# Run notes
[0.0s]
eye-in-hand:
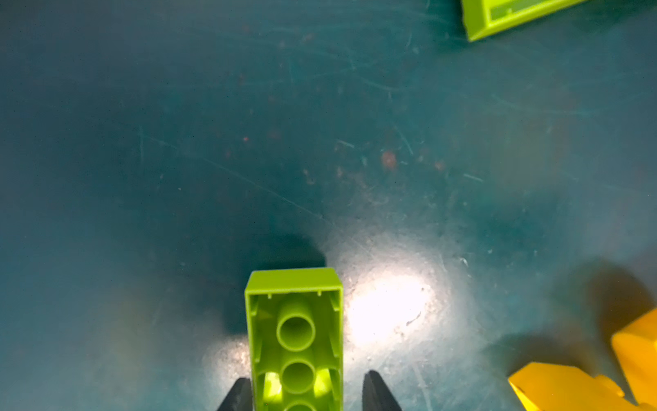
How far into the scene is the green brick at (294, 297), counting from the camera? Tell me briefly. Somewhere near 96 mm.
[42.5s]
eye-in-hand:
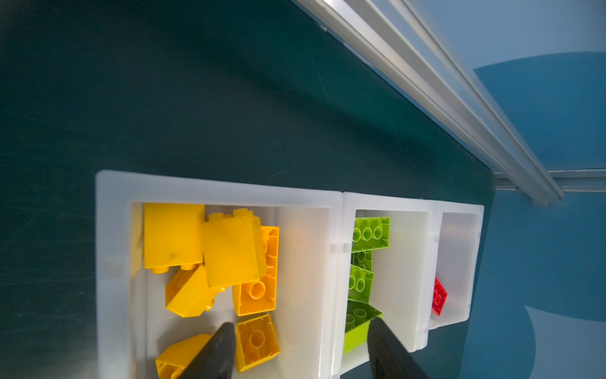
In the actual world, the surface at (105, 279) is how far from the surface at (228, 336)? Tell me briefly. Roughly 51 mm in a straight line.
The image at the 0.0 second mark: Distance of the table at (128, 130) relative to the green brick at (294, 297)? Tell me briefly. It comes to 81 mm.
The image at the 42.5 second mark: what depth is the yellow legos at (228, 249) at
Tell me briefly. That's 138 mm.
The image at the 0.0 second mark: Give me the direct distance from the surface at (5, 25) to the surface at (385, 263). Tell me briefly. They're about 153 mm apart.
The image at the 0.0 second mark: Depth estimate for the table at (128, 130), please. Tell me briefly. Around 92 mm.
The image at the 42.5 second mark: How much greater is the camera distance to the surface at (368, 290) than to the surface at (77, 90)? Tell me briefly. It's 101 mm deeper.
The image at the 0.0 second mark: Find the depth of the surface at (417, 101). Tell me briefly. Approximately 106 mm.
